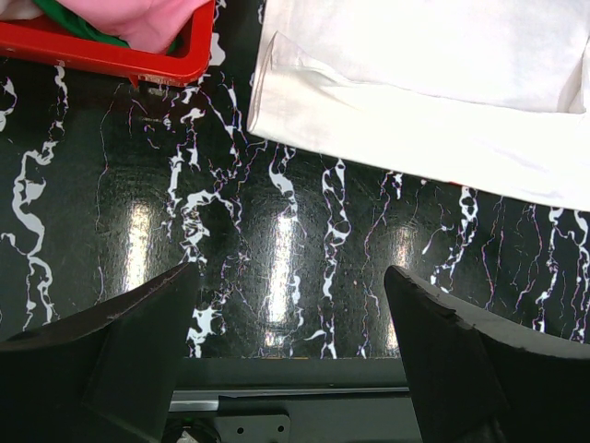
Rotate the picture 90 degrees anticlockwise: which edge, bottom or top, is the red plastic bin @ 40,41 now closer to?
Bottom.
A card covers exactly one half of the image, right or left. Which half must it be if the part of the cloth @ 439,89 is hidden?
Right.
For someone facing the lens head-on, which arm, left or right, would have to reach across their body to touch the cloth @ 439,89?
Right.
